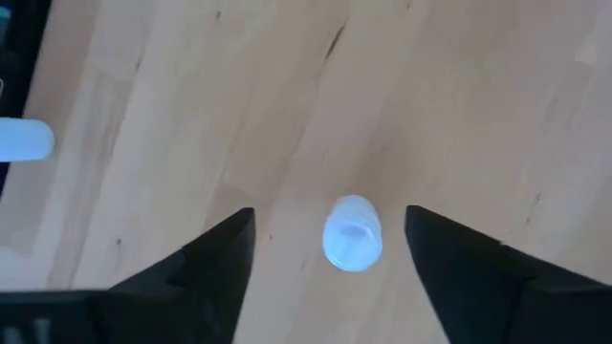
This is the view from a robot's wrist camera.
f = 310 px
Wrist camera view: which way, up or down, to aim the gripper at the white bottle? Down.
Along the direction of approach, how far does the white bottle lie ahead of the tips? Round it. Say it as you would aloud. Four centimetres.
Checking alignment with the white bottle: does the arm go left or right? Right.
